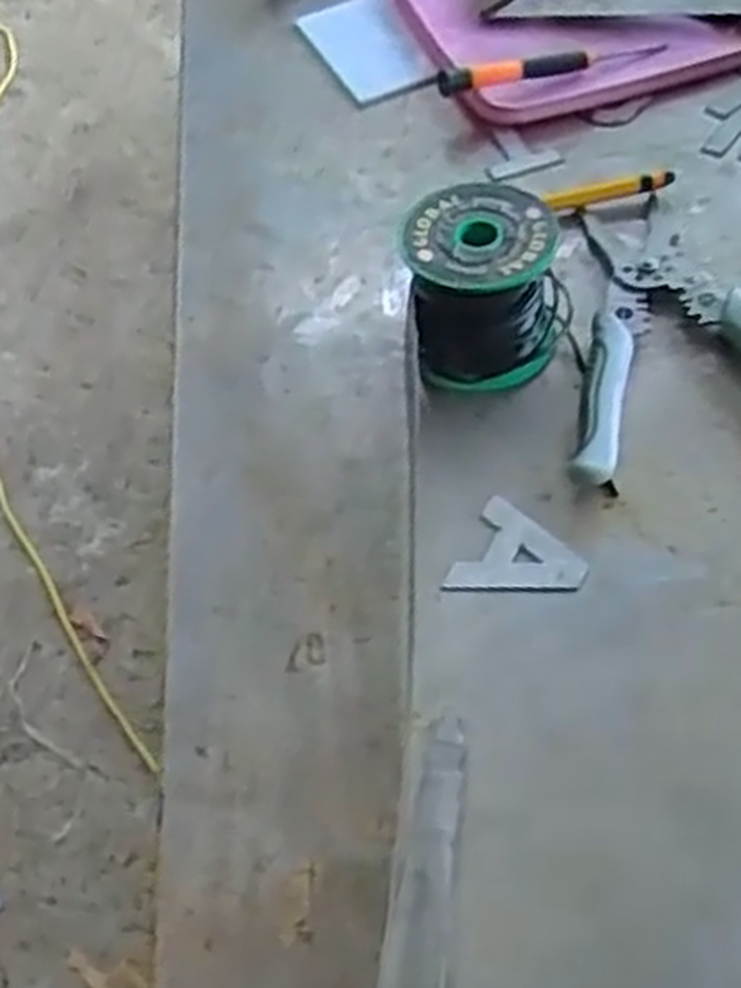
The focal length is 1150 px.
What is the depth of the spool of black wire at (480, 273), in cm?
53.4
